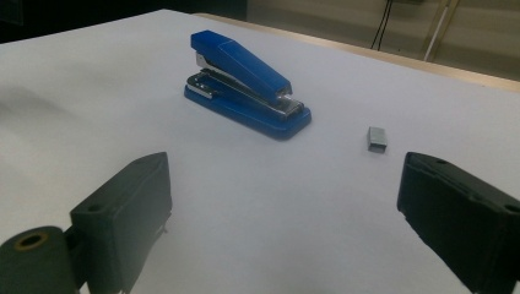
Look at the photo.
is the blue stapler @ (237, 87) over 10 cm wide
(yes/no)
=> No.
